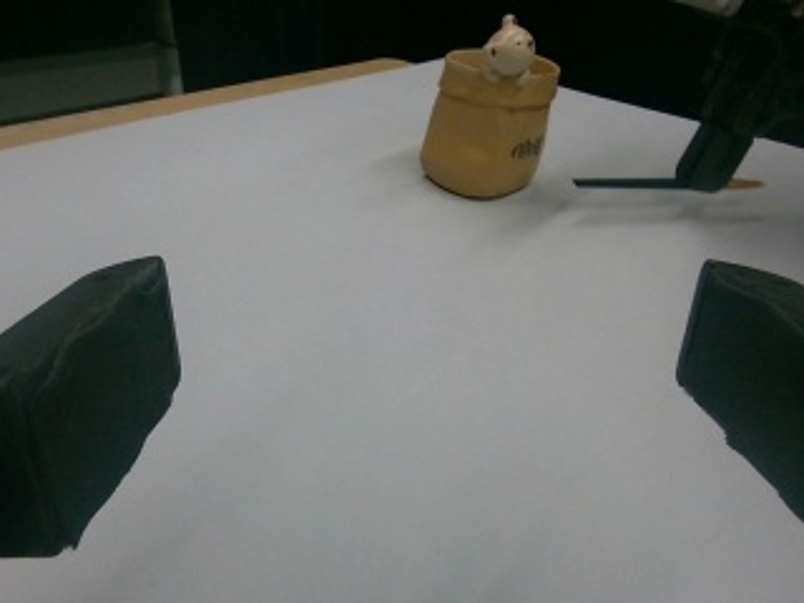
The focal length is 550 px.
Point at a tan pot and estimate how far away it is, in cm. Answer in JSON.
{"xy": [491, 134], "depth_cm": 33.7}
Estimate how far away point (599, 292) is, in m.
0.283
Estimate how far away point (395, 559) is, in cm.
15.8
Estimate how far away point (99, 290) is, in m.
0.076
